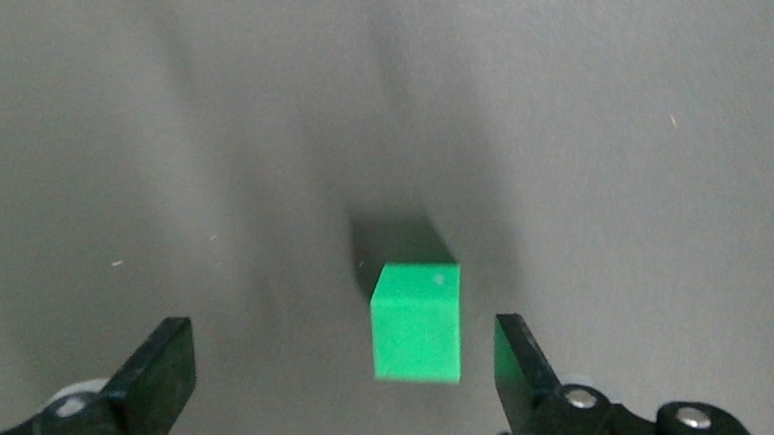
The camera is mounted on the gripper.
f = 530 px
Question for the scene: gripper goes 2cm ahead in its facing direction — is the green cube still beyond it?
Yes.
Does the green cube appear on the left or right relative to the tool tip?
Right.
